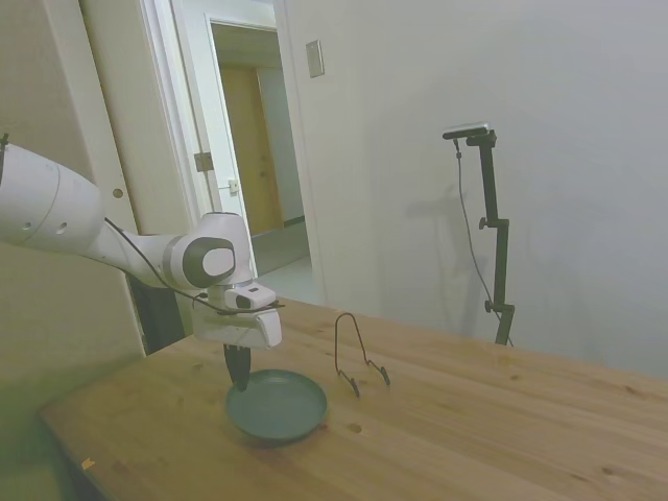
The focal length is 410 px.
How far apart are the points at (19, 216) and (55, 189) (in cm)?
4.6
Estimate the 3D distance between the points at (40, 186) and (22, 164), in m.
0.027
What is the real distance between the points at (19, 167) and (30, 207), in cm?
4.3
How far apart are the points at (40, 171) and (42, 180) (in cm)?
1.0
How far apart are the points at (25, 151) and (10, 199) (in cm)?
6.2
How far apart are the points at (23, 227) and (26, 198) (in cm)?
3.3
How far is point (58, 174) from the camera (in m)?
0.473
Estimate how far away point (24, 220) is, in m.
0.445
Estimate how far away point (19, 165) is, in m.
0.435
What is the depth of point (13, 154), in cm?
43.5
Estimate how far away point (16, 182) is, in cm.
42.9
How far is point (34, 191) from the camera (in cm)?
44.4
